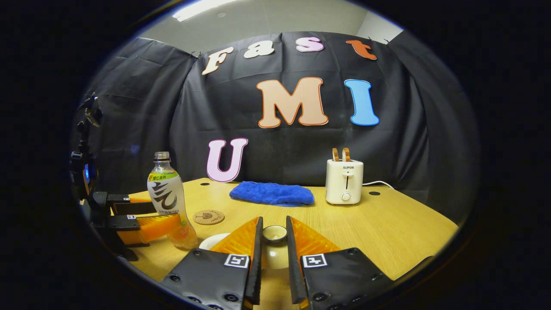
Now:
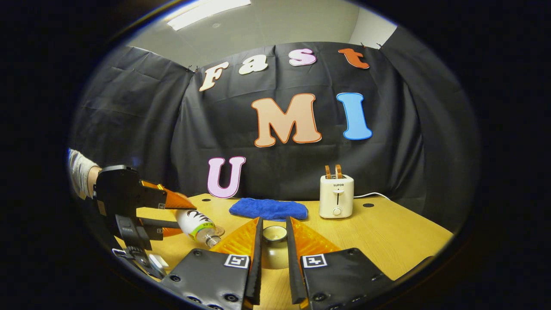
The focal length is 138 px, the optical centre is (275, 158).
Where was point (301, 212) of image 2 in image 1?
[308, 196]
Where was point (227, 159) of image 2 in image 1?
[229, 141]
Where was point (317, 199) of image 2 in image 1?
[323, 184]
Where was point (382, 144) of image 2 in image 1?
[389, 131]
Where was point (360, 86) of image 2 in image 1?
[367, 75]
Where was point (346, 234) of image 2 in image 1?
[355, 221]
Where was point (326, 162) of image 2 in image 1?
[332, 146]
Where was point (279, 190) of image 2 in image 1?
[282, 175]
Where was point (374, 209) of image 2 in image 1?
[381, 197]
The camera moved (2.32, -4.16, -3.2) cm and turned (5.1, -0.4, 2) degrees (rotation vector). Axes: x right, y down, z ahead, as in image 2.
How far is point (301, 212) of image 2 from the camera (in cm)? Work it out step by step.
Match in image 1: (308, 196)
Lens distortion: too large to triangulate
Depth ≈ 47.3 cm
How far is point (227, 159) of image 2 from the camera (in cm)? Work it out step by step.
Match in image 1: (229, 141)
Lens distortion: small
With the camera's turn undone = (229, 141) rotated by (-5.1, 0.4, -2) degrees = (230, 155)
Parallax in y = 155 - 159 = -4 px, too small to triangulate
Depth ≈ 85.9 cm
